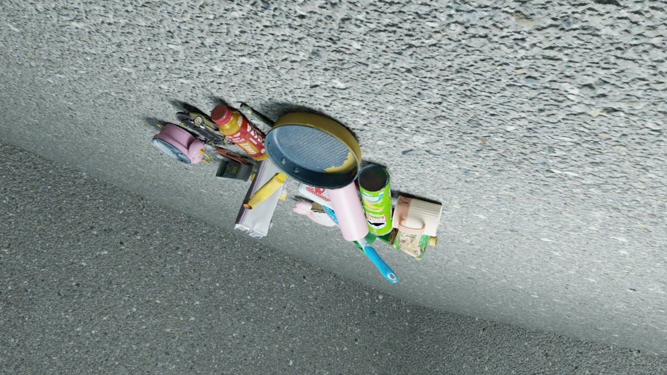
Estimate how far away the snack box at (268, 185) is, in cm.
149.5
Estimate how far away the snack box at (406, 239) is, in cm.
132.7
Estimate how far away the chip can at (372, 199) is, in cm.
112.0
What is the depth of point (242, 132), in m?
1.014
